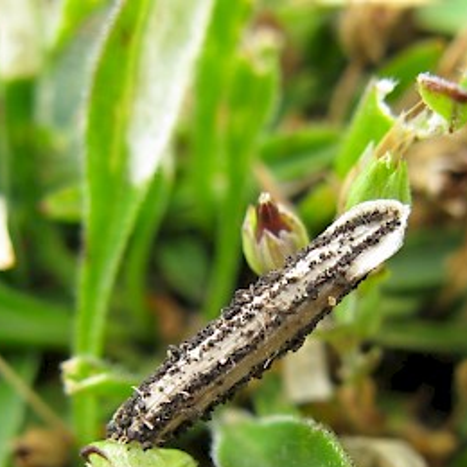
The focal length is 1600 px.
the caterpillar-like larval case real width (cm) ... 0.2
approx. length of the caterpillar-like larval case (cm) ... 1.2
